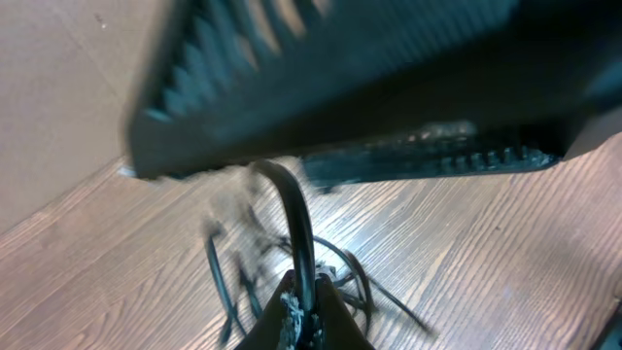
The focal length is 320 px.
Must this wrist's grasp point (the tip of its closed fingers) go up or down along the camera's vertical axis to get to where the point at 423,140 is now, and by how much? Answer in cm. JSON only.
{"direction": "up", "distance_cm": 4.4}

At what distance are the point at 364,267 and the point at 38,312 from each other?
50.8cm

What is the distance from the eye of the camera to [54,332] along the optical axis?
1.533 feet

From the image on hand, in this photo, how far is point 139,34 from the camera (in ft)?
1.662

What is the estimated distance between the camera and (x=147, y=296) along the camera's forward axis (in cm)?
48.3

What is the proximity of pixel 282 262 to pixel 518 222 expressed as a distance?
0.378 metres

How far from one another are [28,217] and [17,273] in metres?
0.103

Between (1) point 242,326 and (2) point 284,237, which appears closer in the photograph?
(1) point 242,326

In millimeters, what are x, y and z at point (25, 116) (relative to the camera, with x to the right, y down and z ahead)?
(-430, -89, 469)

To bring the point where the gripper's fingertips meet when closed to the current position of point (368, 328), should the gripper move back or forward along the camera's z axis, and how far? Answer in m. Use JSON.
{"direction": "forward", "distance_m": 0.344}

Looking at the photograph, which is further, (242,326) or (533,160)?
(242,326)

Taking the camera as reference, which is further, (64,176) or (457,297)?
(64,176)

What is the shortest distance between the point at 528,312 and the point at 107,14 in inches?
29.02

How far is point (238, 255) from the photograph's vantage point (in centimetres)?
50.4

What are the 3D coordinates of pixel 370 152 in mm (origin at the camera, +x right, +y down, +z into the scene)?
(18, -7, 98)

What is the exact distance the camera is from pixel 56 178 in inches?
22.04

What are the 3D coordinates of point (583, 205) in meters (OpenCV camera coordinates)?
(0.435, 0.048, 0.500)

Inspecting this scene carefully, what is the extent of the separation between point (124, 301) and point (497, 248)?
575 millimetres

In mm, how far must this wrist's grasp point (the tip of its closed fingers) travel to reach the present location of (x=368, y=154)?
44

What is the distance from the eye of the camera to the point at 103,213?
1.838 ft

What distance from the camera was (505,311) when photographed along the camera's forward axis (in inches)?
17.16

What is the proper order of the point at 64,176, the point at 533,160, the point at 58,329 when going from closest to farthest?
the point at 533,160 → the point at 58,329 → the point at 64,176

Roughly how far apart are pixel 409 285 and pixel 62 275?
55.2 cm

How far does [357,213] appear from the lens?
0.523m

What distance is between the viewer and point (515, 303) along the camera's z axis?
1.442ft

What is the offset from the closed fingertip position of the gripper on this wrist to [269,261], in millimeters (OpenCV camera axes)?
(-66, 100, 400)

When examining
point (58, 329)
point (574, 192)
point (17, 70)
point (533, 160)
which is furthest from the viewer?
point (574, 192)
